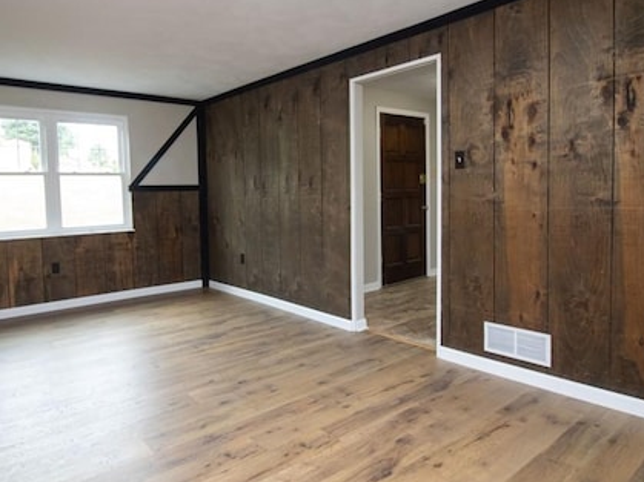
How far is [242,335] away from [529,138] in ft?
8.92

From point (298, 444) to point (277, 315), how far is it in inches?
95.3

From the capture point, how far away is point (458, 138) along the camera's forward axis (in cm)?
334

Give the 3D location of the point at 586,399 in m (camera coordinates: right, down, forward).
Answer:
(1.52, 0.92, 2.92)

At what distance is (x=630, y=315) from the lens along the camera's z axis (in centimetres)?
274

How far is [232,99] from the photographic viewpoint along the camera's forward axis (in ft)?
17.6

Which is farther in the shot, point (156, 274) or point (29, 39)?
point (156, 274)

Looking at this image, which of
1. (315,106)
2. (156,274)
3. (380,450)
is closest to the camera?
(380,450)

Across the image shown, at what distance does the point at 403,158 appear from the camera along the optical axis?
6.10m

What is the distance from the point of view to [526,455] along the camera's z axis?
2350mm

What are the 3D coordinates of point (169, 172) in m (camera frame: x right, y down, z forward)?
(-1.98, -0.89, 5.69)

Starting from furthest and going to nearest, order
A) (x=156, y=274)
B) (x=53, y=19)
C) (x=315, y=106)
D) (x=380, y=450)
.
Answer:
(x=156, y=274) > (x=315, y=106) > (x=53, y=19) > (x=380, y=450)

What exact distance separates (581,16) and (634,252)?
1.36 metres

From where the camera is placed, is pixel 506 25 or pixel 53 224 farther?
pixel 53 224

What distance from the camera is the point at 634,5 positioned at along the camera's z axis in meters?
2.56

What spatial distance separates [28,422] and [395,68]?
349 cm

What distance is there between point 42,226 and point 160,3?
3.12 m

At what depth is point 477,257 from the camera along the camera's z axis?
131 inches

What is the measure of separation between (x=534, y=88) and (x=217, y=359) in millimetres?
2852

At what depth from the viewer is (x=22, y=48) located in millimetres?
3423

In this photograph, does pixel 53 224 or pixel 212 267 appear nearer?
pixel 53 224

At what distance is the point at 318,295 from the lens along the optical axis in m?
4.56

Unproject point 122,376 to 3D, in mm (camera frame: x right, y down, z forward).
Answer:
(-1402, 948, 3097)
